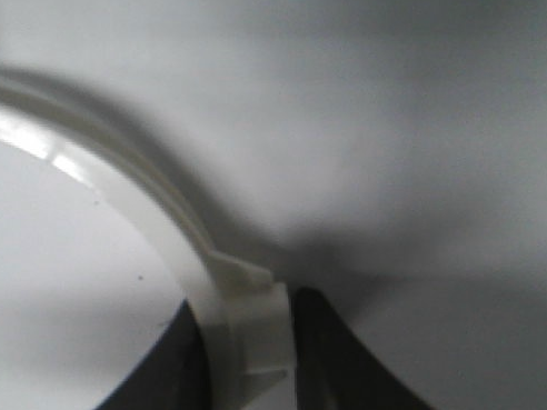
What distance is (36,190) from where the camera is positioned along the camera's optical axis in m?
0.113

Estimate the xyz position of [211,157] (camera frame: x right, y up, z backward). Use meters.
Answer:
(-0.013, 0.010, -0.112)

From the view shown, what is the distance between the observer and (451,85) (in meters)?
0.108

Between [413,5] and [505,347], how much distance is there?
7.6 centimetres

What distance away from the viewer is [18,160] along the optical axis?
11.1cm

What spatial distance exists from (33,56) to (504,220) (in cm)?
10.1

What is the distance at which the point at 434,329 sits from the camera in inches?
4.84

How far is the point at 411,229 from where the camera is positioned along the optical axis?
0.116 m

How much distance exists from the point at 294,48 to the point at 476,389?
3.37 inches

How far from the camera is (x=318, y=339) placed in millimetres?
93

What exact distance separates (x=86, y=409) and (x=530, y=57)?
12.4 cm

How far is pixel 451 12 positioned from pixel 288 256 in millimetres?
57

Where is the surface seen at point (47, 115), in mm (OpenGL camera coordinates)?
(-43, 17, -101)

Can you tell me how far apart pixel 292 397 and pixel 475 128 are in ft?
0.215

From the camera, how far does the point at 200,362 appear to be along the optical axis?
0.093 meters

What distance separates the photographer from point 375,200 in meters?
0.115

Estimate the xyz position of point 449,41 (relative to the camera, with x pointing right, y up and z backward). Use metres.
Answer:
(0.033, 0.031, -0.105)

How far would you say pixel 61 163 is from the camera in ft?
0.322
